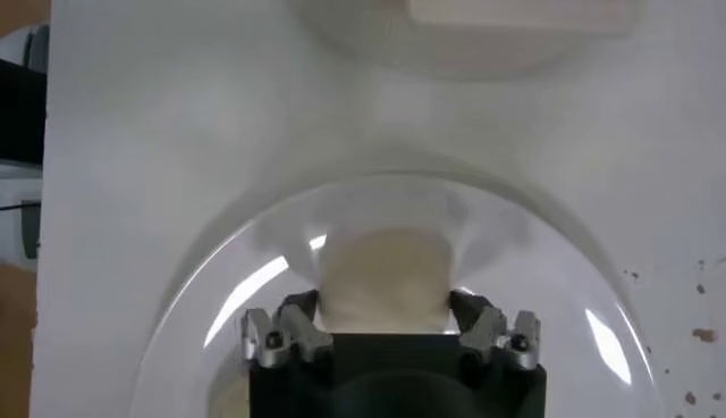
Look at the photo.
sensor-to-spot at pixel (x=424, y=42) distance:
0.260 meters.
the spot at pixel (x=691, y=95) depth value:
0.256 meters.
the spot at pixel (x=632, y=170) observed depth:
0.251 meters.
depth at the spot at pixel (x=57, y=395):
0.240 meters.
the spot at pixel (x=260, y=160) camera distance:
0.254 meters.
